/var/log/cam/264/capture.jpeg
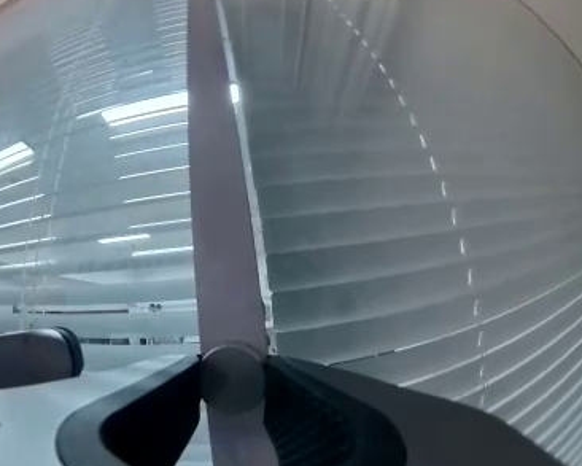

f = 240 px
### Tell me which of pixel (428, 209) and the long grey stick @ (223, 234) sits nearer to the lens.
the long grey stick @ (223, 234)

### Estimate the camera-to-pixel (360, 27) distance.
about 249 mm

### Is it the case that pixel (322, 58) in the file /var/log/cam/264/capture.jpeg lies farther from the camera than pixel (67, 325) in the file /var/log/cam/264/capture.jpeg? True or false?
true

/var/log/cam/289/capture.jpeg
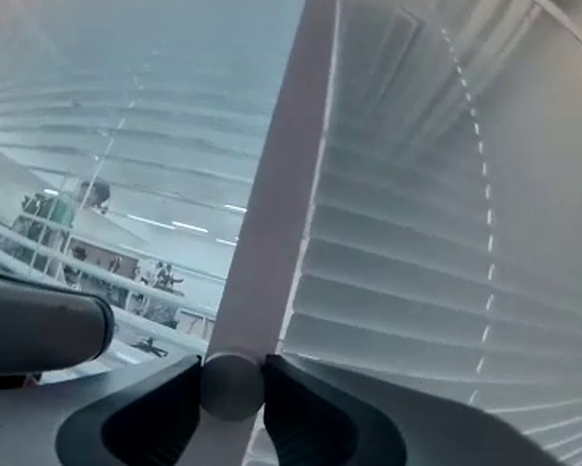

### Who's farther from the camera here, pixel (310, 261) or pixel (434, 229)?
pixel (434, 229)

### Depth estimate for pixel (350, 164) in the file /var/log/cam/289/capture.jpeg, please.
about 172 mm

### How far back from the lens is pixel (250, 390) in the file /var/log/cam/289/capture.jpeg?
about 93 mm

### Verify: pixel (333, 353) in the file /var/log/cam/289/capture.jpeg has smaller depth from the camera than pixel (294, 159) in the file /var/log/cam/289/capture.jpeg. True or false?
false

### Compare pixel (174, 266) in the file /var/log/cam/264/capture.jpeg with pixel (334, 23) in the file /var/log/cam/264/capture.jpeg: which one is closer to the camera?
pixel (174, 266) in the file /var/log/cam/264/capture.jpeg

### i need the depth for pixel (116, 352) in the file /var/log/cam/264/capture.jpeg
about 124 mm

